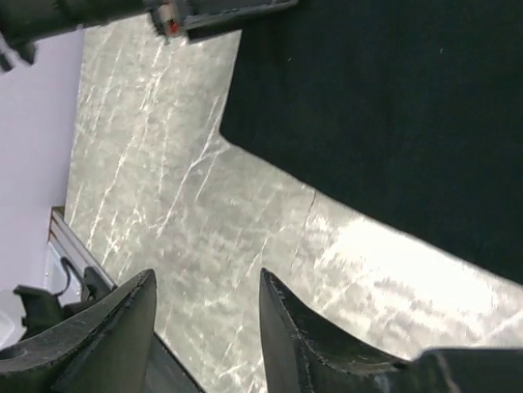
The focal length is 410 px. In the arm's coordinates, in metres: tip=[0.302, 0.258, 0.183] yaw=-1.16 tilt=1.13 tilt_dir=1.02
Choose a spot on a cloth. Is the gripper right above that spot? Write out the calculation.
Cloth: at (393, 93)
Spot straight below the gripper: (423, 251)
Gap right in the picture ≈ -0.015 m
Gap up in the picture ≈ 0.100 m
Picture right, in the arm's axes = (cos(yaw), sin(yaw)) = (cos(-1.16), sin(-1.16)) = (0.399, -0.917)
Picture up, in the arm's axes = (-sin(yaw), cos(yaw)) = (0.917, 0.399)
Move = gap right · picture right + gap up · picture up = -0.015 · (0.399, -0.917) + 0.100 · (0.917, 0.399) = (0.086, 0.054) m
Target = tip + move = (0.302, 0.258) + (0.086, 0.054) = (0.388, 0.312) m
Distance to move = √(0.086² + 0.054²) = 0.102 m
Lined up (within 0.02 m)? 0.102 ≥ 0.02, so no
